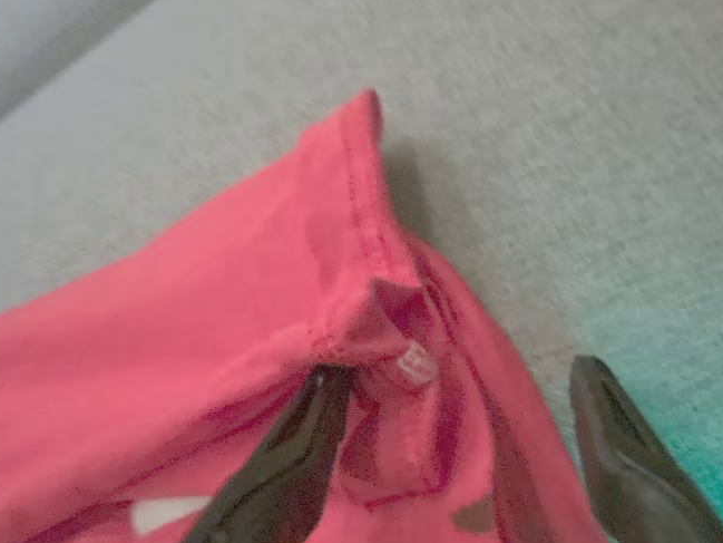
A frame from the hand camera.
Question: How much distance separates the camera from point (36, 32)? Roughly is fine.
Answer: approx. 48 cm

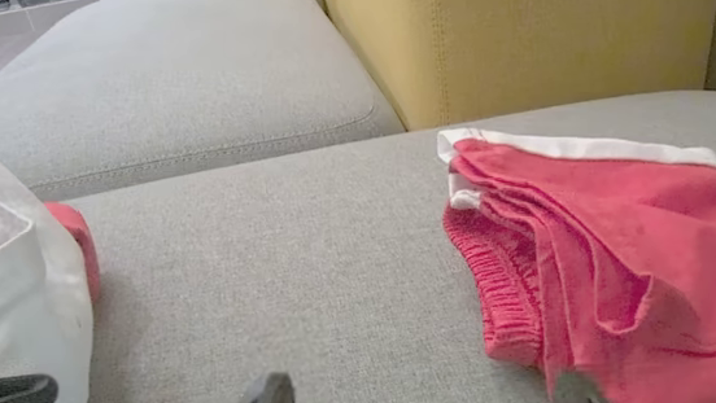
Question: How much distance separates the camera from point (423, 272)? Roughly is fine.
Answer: approx. 31 cm

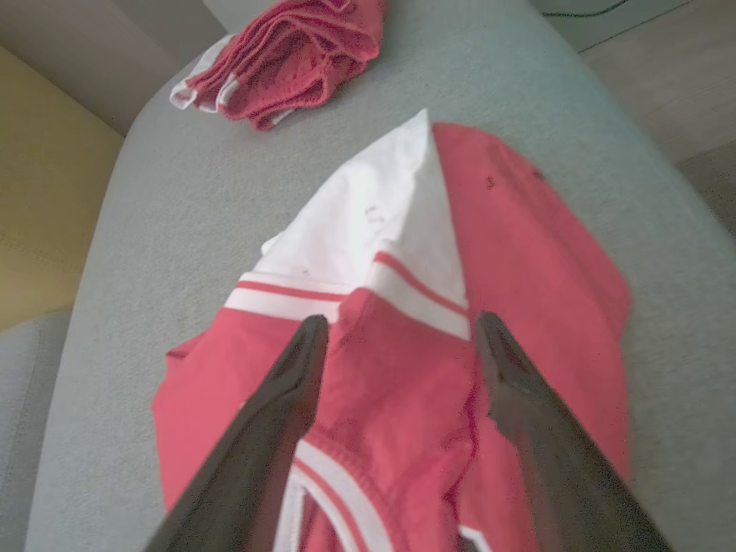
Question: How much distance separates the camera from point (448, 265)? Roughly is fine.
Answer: approx. 15 cm

